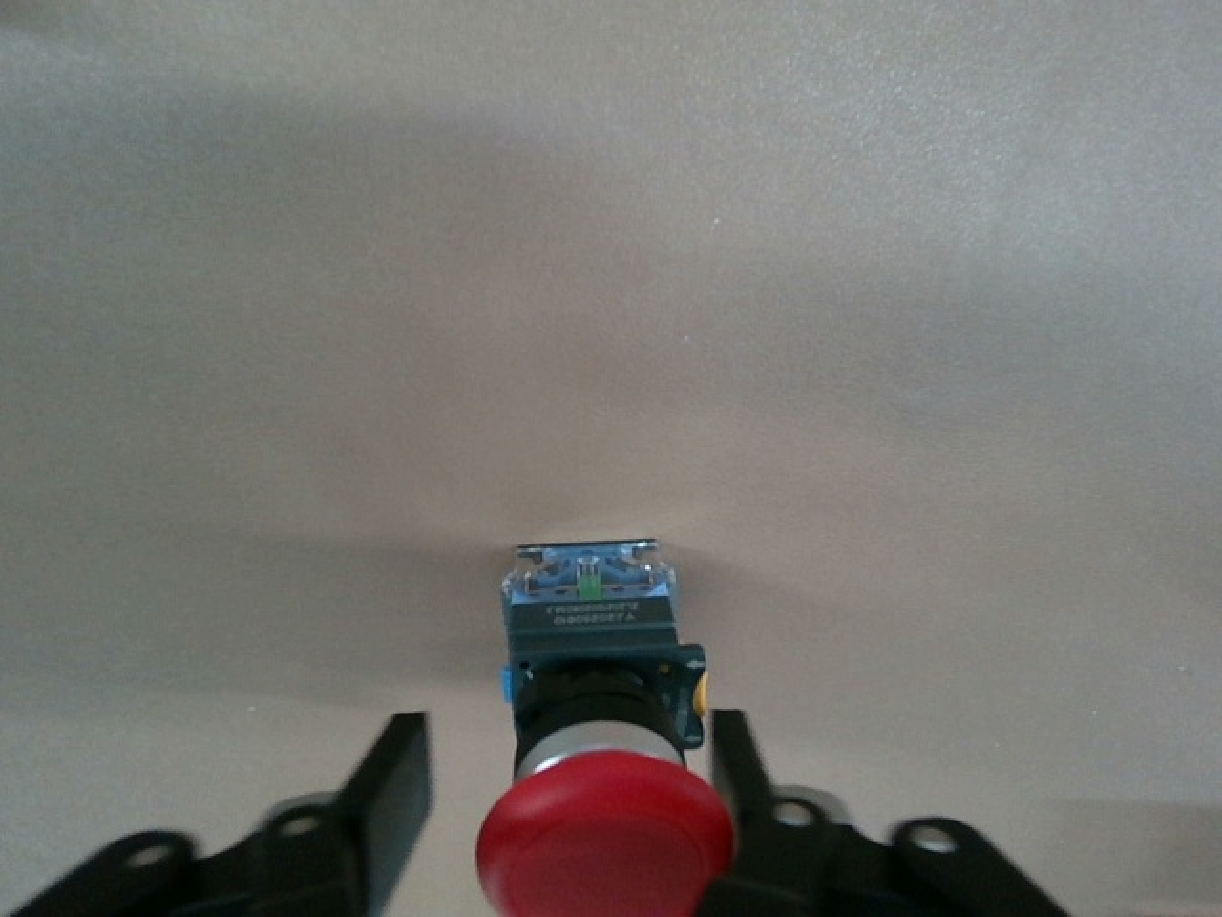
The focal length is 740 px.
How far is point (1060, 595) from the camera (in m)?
0.19
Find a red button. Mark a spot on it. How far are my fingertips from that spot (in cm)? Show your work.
Where the fingertips would meet: pixel (570, 746), depth: about 16.4 cm
Red button: pixel (608, 841), depth: about 10.6 cm
Ahead = object depth - fingertip depth = 10.6 - 16.4 = -5.8 cm
Right of the fingertips: about 0.9 cm
Down from the fingertips: about -0.8 cm
Distance = sqrt(ahead^2 + right^2 + down^2) = sqrt((-5.8)^2 + 0.9^2 + (-0.8)^2) = 5.9 cm
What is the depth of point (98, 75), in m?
0.13
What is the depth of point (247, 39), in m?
0.13
